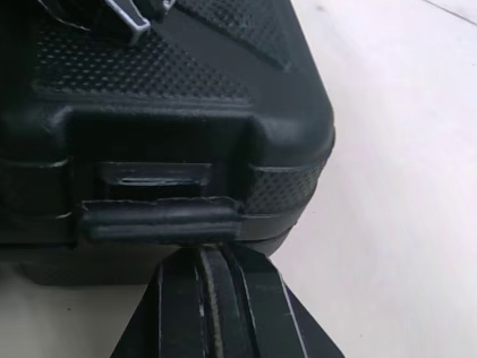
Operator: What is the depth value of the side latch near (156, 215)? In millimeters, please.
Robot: ~77mm
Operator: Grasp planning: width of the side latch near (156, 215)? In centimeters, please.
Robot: ~1.4cm
